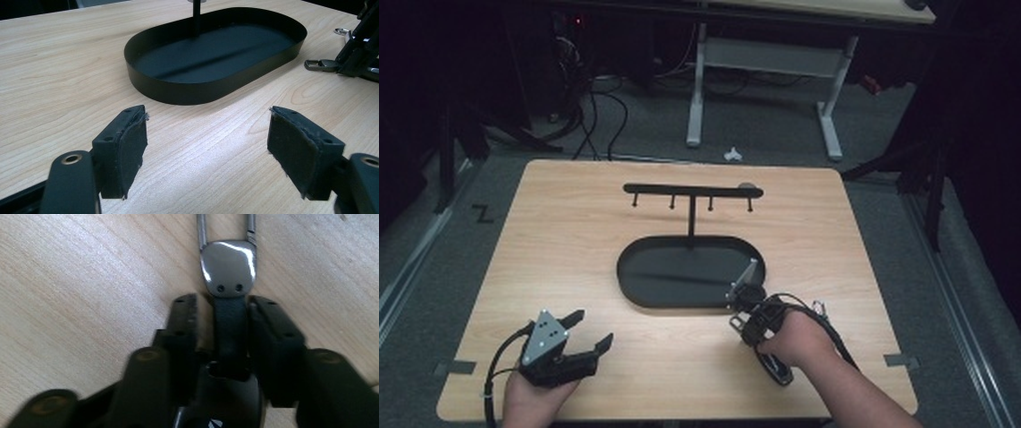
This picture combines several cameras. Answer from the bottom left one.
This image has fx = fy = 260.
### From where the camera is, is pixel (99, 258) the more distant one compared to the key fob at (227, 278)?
yes

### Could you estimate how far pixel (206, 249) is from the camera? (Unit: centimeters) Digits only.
8.2

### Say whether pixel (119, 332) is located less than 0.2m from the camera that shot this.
yes

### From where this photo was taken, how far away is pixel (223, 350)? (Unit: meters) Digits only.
0.089

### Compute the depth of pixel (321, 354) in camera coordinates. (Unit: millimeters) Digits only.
69

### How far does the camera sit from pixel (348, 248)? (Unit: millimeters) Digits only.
97

